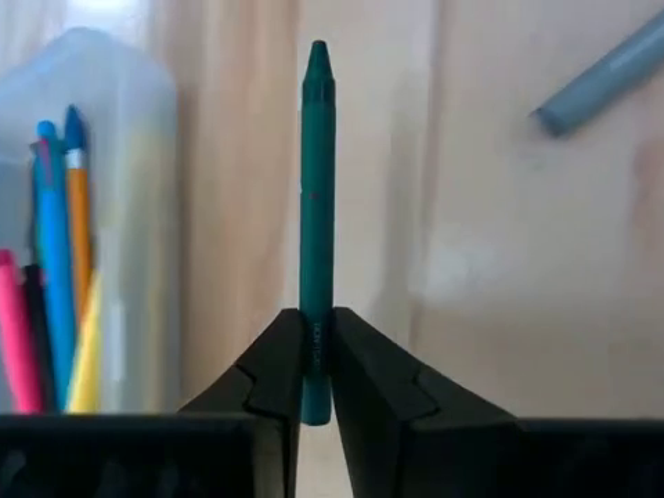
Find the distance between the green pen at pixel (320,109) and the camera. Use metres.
0.094 metres
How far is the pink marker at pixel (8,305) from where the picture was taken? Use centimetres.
19.8 centimetres
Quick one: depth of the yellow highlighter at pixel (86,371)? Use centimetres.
15.8 centimetres
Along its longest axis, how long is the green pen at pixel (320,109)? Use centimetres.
8.2 centimetres
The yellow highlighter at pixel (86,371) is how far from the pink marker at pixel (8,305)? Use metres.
0.068 metres
